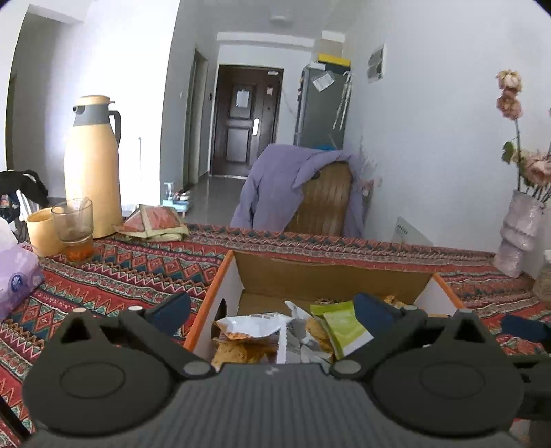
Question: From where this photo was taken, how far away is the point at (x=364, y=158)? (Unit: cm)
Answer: Approximately 219.3 cm

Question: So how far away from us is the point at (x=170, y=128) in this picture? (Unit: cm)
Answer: Approximately 258.8 cm

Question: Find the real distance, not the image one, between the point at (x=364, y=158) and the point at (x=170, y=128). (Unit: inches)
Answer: Approximately 82.1 in

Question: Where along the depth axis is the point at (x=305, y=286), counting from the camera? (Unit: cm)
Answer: Approximately 37.6 cm

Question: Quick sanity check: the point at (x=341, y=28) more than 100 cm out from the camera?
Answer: Yes

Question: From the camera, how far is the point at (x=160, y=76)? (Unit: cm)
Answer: Approximately 210.5 cm

